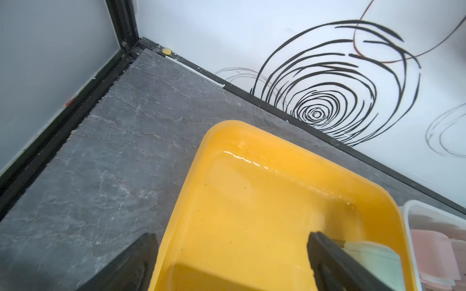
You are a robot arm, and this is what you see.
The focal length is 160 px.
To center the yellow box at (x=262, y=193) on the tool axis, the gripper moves 54 millimeters to the right and 107 millimeters down.
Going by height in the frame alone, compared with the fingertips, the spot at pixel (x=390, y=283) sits lower.
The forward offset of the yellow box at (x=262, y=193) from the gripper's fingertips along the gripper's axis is 155 millimeters.
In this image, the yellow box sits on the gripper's right.
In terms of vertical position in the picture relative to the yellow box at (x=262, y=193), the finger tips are further down.
